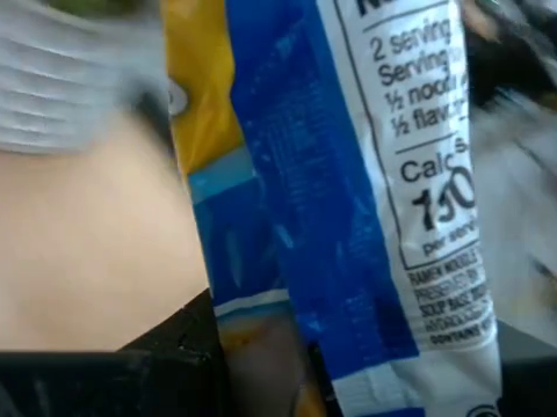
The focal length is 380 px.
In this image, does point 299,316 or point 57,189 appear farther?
point 57,189

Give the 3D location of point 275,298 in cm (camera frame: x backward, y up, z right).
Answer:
(-6.0, -1.4, 0.0)

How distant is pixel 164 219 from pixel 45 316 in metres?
0.106

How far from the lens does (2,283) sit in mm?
208

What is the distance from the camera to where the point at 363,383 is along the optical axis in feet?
0.187

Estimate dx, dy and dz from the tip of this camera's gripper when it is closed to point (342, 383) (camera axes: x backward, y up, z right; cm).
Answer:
(5.2, -0.8, 0.1)

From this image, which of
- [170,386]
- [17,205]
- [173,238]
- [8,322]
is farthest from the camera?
[173,238]

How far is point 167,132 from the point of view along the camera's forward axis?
0.327 meters

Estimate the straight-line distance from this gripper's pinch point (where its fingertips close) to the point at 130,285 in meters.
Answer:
0.187

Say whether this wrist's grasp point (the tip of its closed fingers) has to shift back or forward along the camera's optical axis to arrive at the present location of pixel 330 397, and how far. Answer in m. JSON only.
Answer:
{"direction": "back", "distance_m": 0.051}

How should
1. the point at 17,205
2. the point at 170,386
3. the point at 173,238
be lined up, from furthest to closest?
the point at 173,238
the point at 17,205
the point at 170,386

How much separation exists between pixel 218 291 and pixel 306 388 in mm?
21

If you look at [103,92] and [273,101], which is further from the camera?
[103,92]

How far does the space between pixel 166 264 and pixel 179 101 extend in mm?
237

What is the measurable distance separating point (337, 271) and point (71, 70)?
0.180 metres

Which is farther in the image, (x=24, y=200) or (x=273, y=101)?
(x=24, y=200)

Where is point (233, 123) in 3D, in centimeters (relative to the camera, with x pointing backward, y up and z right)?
(-5.9, 1.3, -0.7)

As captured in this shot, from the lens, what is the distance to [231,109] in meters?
0.059

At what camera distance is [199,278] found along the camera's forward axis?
29.4 cm

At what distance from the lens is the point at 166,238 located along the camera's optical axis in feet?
0.949

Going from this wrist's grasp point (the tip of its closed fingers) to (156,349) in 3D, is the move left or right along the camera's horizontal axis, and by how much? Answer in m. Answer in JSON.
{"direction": "left", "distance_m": 0.027}

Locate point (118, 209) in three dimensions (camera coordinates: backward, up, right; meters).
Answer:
(-0.272, 0.000, -0.116)

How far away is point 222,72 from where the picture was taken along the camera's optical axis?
2.29 inches

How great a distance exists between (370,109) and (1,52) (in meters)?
0.181

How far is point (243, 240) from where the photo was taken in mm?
61

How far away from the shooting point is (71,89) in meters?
0.192
